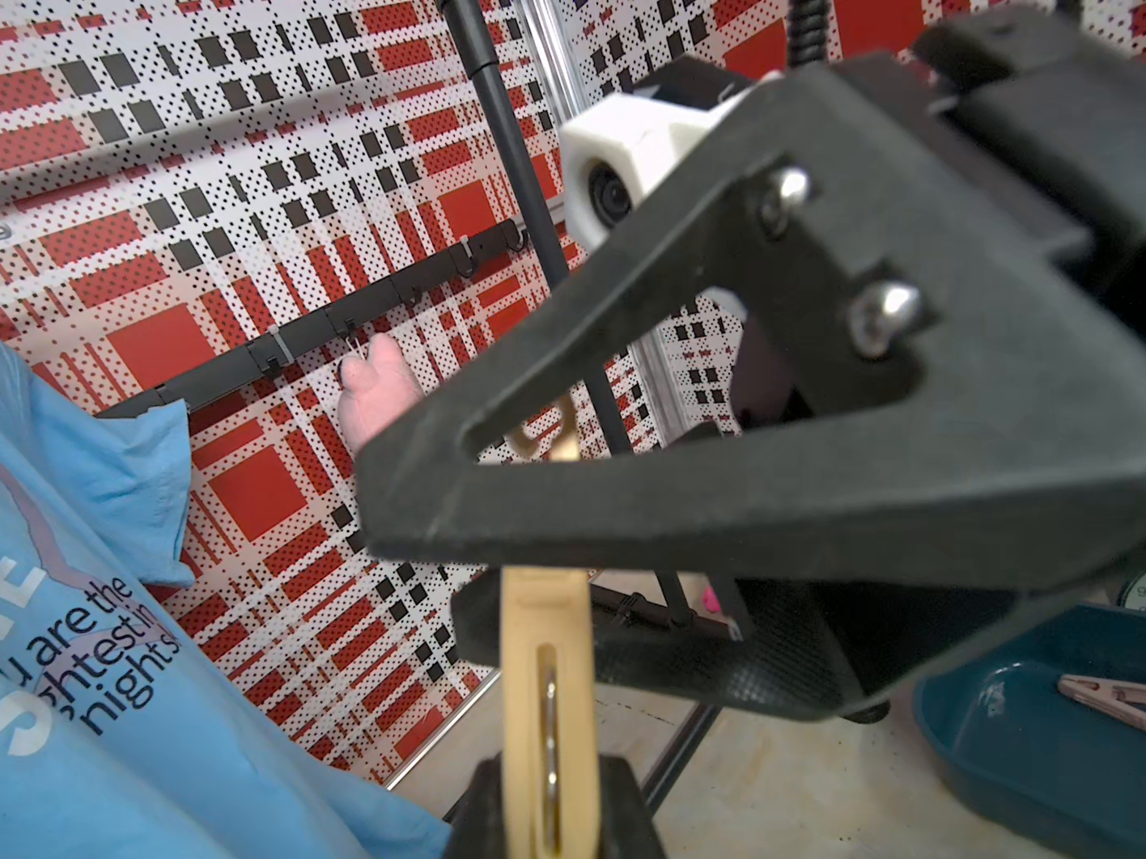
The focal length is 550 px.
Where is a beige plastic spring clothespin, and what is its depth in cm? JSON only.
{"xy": [548, 615], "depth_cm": 8.2}
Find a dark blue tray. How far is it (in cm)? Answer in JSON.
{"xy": [1054, 770], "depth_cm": 37.8}
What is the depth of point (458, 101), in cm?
65.0
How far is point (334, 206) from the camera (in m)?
0.572
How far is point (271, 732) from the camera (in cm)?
42.1
